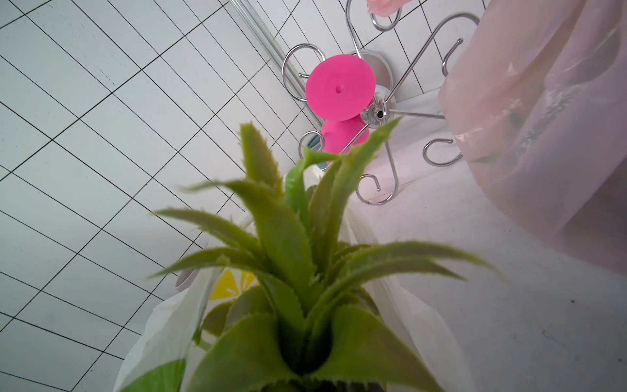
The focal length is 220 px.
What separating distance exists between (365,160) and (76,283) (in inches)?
25.82

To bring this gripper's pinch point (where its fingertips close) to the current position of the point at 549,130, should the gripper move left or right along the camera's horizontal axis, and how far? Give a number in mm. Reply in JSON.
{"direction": "right", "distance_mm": 148}

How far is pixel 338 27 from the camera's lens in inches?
20.13

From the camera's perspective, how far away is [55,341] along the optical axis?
44.5cm

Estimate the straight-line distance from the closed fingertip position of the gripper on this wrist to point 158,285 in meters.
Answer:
0.59

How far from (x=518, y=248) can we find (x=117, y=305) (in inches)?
27.81

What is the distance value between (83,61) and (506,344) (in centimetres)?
76.3

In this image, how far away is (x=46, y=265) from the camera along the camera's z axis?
431mm

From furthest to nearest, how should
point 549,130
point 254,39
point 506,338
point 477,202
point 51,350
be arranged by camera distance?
point 254,39
point 51,350
point 477,202
point 506,338
point 549,130

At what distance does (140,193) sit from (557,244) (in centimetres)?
67.6

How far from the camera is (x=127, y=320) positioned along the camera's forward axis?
0.51 m

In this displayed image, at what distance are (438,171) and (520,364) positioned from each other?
212mm

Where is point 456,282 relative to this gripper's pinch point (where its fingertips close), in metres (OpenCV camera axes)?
(0.136, 0.022, 0.102)

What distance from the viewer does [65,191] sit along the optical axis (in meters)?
0.45

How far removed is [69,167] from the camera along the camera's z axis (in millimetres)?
448

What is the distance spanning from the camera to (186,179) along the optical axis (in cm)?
56.8

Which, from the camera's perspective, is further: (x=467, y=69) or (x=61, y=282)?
(x=61, y=282)

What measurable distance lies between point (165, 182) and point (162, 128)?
4.84 inches

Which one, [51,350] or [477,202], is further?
[51,350]

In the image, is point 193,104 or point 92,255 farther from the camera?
point 193,104

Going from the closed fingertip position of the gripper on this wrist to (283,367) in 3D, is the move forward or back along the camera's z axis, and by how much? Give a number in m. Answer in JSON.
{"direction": "back", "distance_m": 0.036}

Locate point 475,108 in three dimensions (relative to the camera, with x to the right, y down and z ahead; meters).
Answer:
(0.151, -0.072, 0.194)

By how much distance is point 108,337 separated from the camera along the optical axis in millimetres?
490

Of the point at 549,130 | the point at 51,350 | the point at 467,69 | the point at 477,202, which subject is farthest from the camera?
the point at 51,350

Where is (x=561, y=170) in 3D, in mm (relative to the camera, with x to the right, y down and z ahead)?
(155, -14, 132)

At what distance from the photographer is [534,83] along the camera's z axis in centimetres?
15.2

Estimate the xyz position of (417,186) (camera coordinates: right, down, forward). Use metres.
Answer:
(0.158, -0.012, 0.309)
